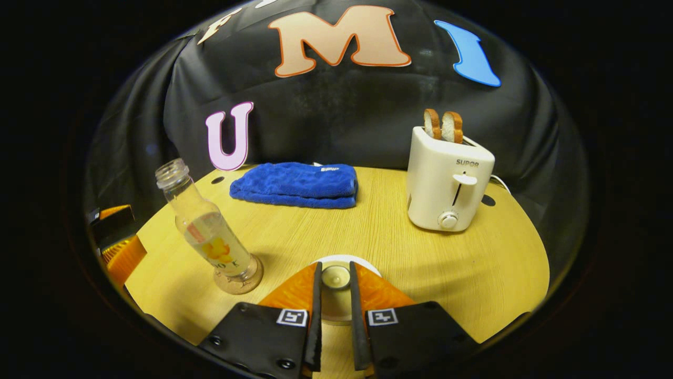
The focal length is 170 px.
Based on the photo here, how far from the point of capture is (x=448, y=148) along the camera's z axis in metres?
0.19

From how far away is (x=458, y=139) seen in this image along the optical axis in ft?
0.77

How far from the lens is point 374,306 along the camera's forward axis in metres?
0.08

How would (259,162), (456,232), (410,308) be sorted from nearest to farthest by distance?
1. (410,308)
2. (456,232)
3. (259,162)

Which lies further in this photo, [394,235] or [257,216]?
[257,216]

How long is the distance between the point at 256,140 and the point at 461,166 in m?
0.68

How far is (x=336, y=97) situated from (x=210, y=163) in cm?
74.2

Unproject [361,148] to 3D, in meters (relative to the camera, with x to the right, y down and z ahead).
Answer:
(0.075, -0.160, 0.502)

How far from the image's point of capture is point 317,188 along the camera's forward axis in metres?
0.37

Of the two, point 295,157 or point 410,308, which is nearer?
point 410,308

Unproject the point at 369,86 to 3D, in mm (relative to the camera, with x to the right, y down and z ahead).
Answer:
(88, -336, 367)

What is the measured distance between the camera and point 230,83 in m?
0.43

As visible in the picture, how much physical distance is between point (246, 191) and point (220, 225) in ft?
0.92

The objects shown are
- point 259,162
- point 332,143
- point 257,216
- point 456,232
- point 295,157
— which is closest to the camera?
point 456,232

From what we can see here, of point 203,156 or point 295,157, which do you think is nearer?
point 295,157

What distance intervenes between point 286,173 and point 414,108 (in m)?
0.42

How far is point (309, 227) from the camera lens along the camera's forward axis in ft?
1.02

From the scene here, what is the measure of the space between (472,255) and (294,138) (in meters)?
0.62

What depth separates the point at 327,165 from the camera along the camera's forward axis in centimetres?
57.9

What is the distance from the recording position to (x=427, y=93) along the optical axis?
0.33m

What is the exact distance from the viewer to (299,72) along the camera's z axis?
364mm

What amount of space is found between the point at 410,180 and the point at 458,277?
0.758 ft

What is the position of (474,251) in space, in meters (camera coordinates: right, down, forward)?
(0.239, 0.112, 0.204)
